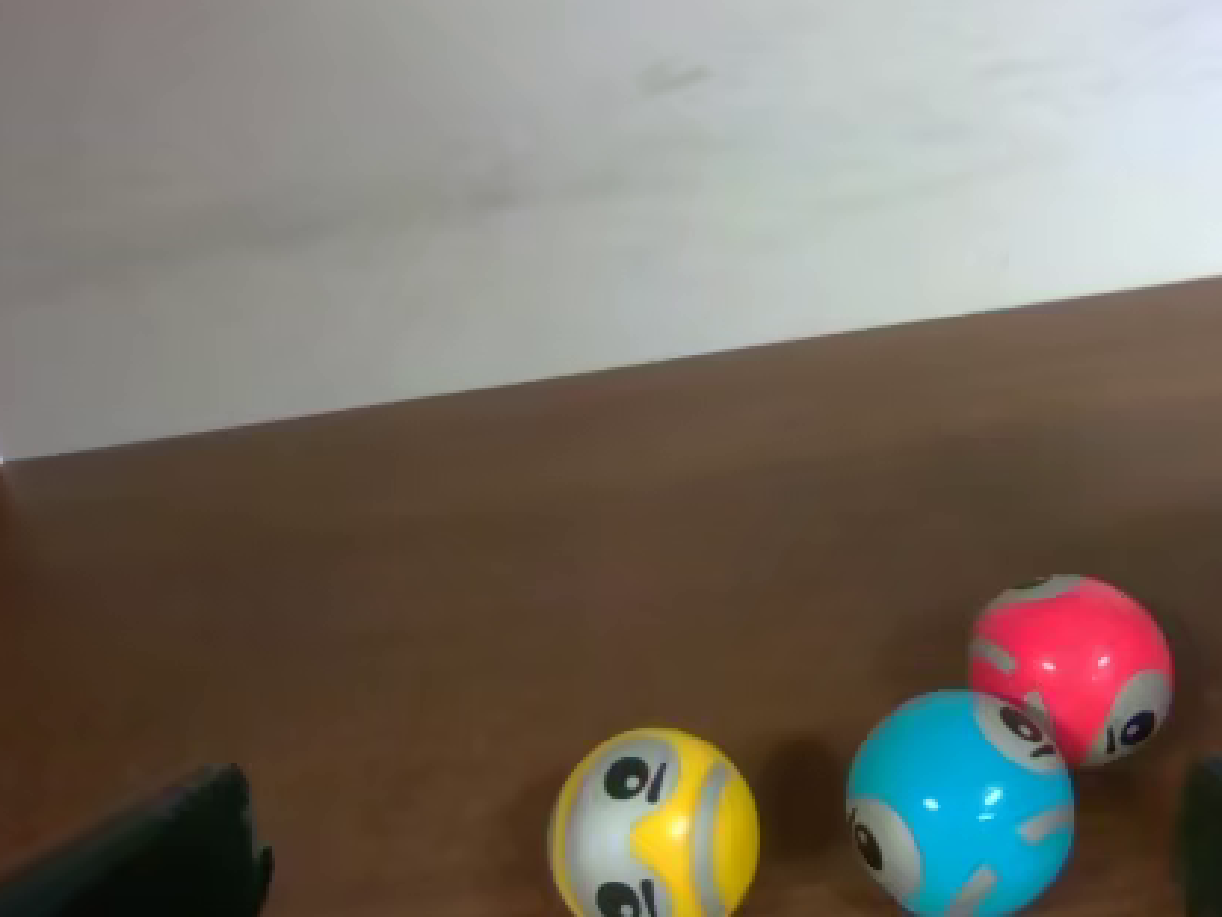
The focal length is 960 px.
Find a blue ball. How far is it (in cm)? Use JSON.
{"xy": [957, 809], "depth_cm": 23.3}
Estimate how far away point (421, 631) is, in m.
0.418
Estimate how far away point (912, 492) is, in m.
0.449
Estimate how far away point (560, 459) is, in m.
0.537
